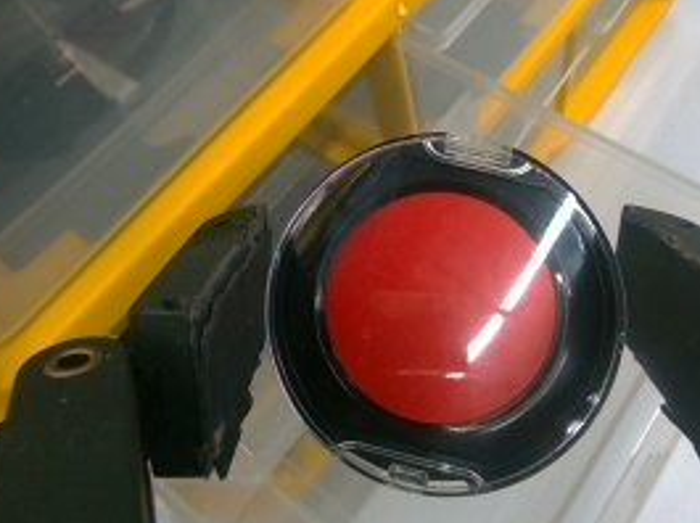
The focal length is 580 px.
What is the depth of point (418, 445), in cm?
7.8
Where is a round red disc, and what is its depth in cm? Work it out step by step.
Location: (437, 289)
Edges: (326, 309), (556, 309)
Size in the image = 556 - 326 = 230 px
Real size: about 3.3 cm
Distance from the camera = focal length * real size / size in the image = 580 * 3.3 / 230 = 8.3 cm
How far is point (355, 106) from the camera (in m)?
0.18
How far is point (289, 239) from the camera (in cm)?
8.7
